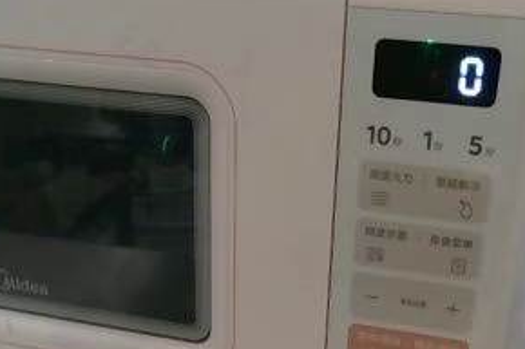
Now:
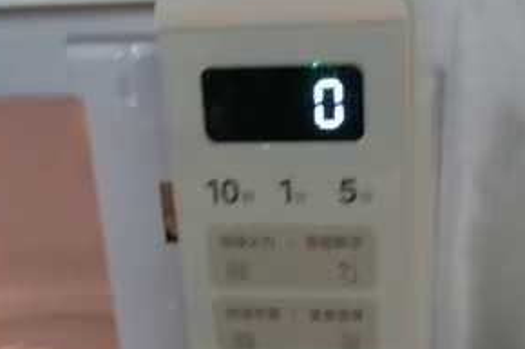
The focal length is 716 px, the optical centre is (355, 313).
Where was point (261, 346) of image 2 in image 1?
[388, 260]
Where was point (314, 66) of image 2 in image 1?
[463, 45]
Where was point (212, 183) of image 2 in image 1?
[371, 128]
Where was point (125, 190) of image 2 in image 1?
[303, 126]
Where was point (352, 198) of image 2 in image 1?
[478, 151]
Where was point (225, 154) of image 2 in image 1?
[384, 107]
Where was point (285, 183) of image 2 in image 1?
[427, 134]
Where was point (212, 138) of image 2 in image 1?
[376, 93]
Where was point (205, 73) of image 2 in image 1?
[379, 42]
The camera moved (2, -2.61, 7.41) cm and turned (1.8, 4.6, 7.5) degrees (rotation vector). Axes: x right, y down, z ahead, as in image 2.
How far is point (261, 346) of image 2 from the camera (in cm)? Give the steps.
Same point in image 1: (388, 260)
Lens distortion: small
Corrected for the turn = (388, 260) rotated by (-1.8, -4.6, -7.5) degrees = (325, 282)
Shift in x = 325 − 261 = 64 px
Pixels from centre = 325 − 355 = -30 px
Depth = (focal length × move right − pixels from centre × move ahead) / shift = (716 × 2 − (-30) × 7.41) / 64 = (1432 − (-222.3)) / 64 = 1654.3 / 64 = 25.8 cm
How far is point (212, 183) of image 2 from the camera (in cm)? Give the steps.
Same point in image 1: (371, 128)
Lens distortion: small
Corrected for the turn = (371, 128) rotated by (-1.8, -4.6, -7.5) degrees = (291, 155)
Shift in x = 291 − 212 = 79 px
Pixels from centre = 291 − 355 = -64 px
Depth = (focal length × move right − pixels from centre × move ahead) / shift = (716 × 2 − (-64) × 7.41) / 79 = (1432 − (-474.24)) / 79 = 1906.24 / 79 = 24.1 cm
